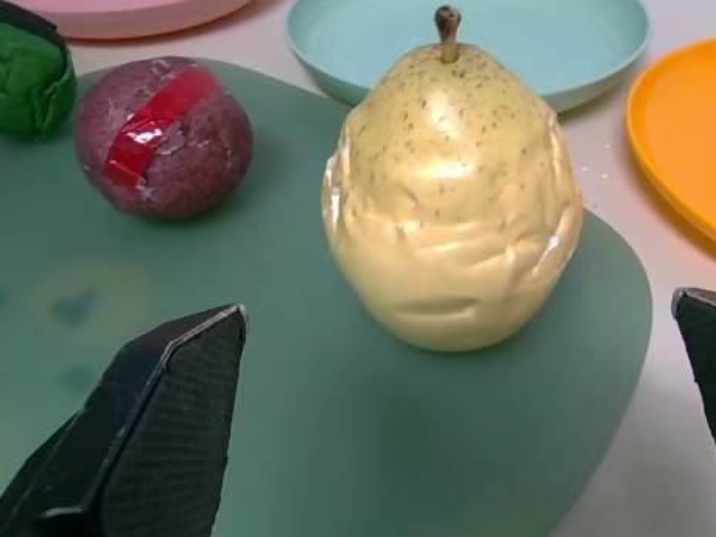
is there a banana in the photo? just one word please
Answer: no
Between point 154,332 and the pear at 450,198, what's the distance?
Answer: 78 millimeters or so.
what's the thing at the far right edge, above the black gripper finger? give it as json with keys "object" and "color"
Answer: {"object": "plate", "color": "orange"}
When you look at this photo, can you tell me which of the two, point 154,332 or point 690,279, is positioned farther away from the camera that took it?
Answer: Point 690,279 is further away.
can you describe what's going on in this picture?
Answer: a yellowish pear wrapped in shiny tape or film sits on a dark green mat, with a dark purple round object with a red strip on it and something green off to the left. there are pink, light teal and orange dishes around the back and side on a pale table. two black gripper fingers poke in from the left and right edges.
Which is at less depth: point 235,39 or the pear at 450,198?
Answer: Should be the pear at 450,198.
